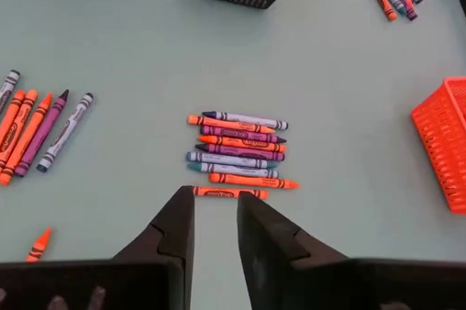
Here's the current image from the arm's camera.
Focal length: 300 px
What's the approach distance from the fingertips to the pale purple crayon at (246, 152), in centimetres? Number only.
18
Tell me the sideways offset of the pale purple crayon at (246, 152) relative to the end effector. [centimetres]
right: 4
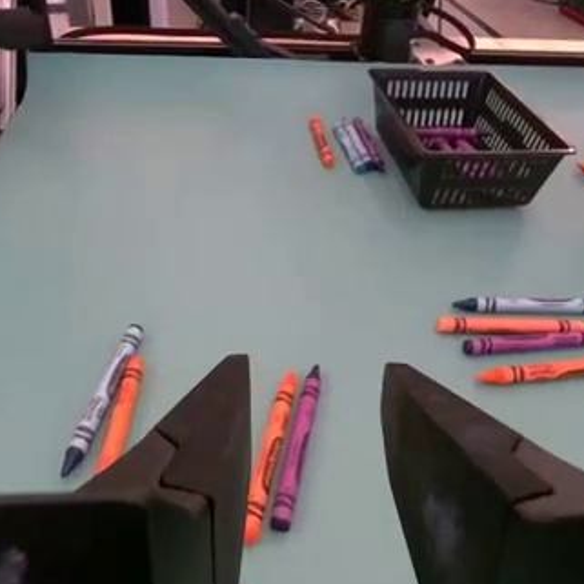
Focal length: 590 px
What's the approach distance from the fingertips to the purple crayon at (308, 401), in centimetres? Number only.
15
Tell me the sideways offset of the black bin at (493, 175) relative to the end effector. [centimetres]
right: 14
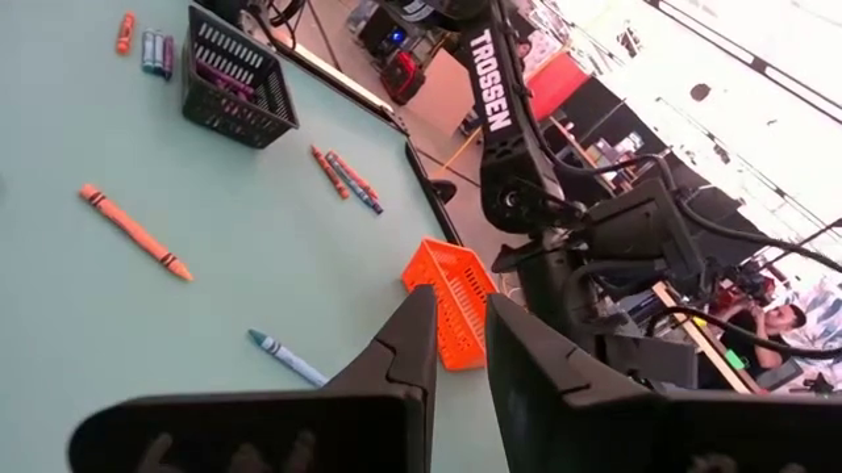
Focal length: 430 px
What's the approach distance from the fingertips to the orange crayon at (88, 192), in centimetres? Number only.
18
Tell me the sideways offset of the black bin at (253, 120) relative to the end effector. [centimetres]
left: 19
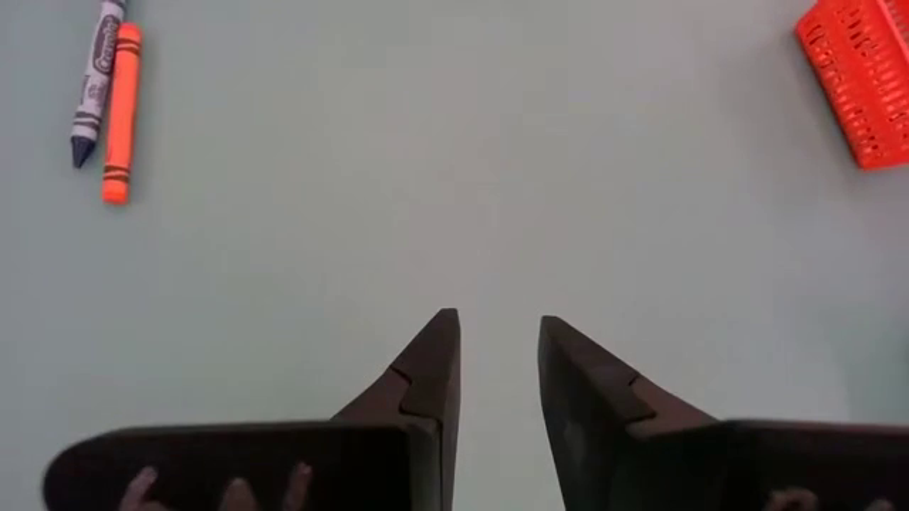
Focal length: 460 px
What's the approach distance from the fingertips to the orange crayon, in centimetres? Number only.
12
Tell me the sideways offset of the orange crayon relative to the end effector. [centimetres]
left: 16
